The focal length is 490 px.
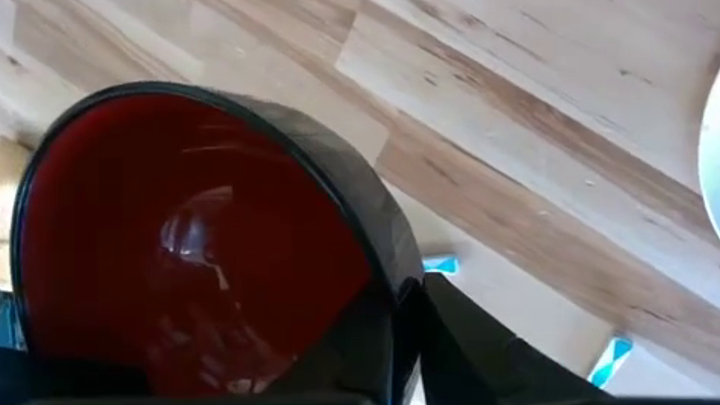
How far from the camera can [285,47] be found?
30.3 cm

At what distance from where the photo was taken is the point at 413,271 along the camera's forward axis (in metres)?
0.107

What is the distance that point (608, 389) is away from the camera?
0.957ft

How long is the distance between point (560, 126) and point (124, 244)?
212 millimetres

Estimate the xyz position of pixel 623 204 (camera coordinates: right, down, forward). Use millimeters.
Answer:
(139, 1, 255)

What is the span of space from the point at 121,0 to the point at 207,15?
73mm

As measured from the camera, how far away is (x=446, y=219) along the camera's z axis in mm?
298

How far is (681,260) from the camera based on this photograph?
25.3 cm

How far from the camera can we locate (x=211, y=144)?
0.141 meters

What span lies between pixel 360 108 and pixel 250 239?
0.164 m

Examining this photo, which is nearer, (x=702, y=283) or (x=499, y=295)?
(x=702, y=283)

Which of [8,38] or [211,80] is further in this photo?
[8,38]

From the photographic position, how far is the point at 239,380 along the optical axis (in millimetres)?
157

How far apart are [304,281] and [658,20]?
8.01 inches

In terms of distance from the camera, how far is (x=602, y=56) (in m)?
0.237

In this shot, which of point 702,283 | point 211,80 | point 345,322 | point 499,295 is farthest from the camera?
point 211,80

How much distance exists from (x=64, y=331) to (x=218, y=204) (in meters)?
0.059

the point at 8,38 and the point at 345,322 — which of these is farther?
the point at 8,38

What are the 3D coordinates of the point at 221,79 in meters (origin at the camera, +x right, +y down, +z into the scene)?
(-0.092, -0.082, 0.329)

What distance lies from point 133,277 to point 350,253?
73mm

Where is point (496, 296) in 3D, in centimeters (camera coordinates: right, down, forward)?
(8.5, 5.9, 30.1)

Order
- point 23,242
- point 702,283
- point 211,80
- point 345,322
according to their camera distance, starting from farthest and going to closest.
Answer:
point 211,80 > point 702,283 > point 23,242 > point 345,322

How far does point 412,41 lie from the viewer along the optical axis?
271 millimetres
